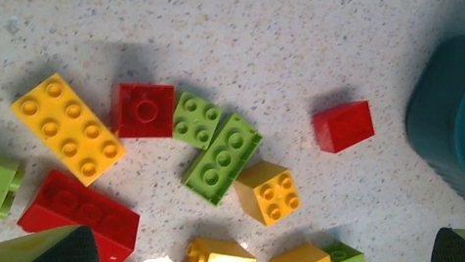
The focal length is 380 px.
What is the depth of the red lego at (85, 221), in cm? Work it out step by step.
Real size ~ 6.3 cm
Edges: (35, 197), (134, 246)
Size in the image = sqrt((134 - 35)**2 + (246 - 197)**2) = 110 px
Distance = focal length * real size / size in the image = 380 * 6.3 / 110 = 21.8 cm
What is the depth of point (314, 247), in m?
0.32
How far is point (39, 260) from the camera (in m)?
0.07
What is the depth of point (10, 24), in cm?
22.2
